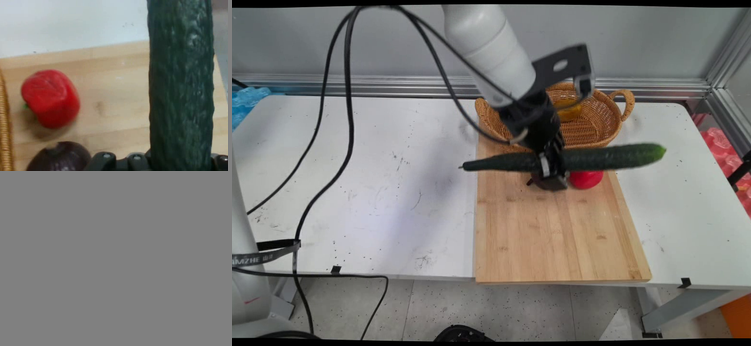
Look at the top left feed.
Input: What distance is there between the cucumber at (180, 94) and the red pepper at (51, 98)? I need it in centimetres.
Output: 24.1 cm
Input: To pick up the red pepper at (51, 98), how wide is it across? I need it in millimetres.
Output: 63 mm
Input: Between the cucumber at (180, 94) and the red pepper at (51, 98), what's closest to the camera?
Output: the cucumber
